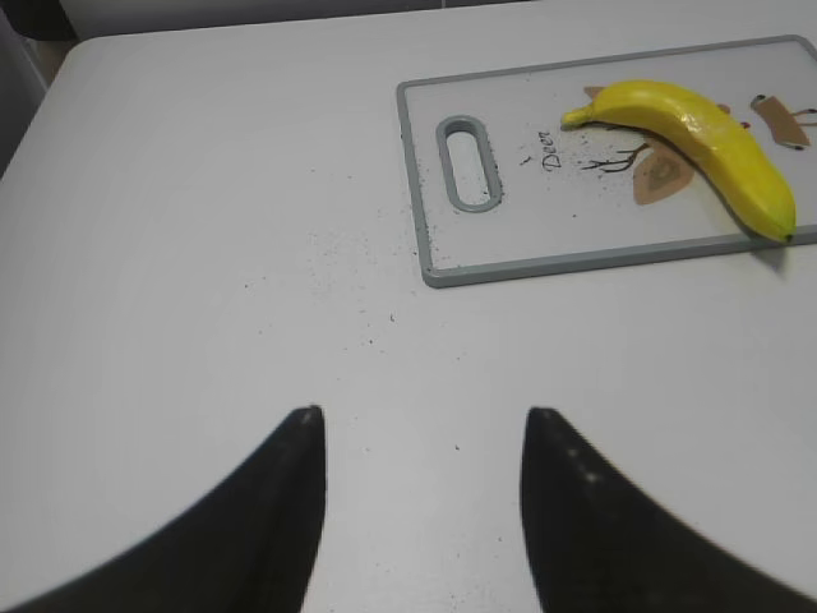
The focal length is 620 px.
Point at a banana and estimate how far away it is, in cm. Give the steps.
Pixel: (665, 109)
Opposite edges: (598, 93), (792, 198)
Apparent size = sqrt((792 - 598)^2 + (198 - 93)^2) = 221 px
Physical size: about 16.3 cm
Depth = focal length * physical size / apparent size = 620 * 16.3 / 221 = 45.7 cm
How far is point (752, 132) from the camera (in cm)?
48.8
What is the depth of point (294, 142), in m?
0.522
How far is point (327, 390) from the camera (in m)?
0.379
